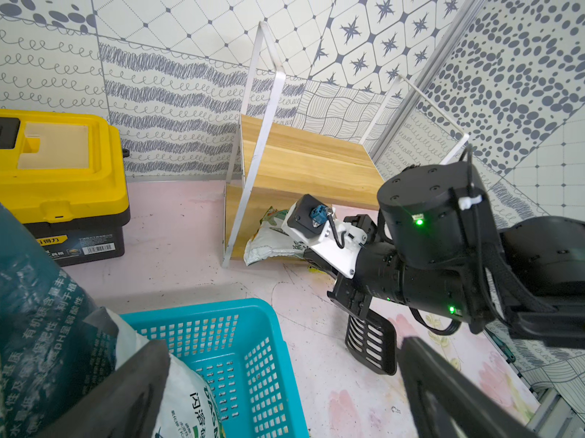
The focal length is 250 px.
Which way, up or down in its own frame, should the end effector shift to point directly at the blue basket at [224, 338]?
You'd move down.
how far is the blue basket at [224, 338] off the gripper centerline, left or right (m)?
Looks like 0.091 meters to the left.
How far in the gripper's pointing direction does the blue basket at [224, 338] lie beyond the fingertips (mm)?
About 192 millimeters, forward only.
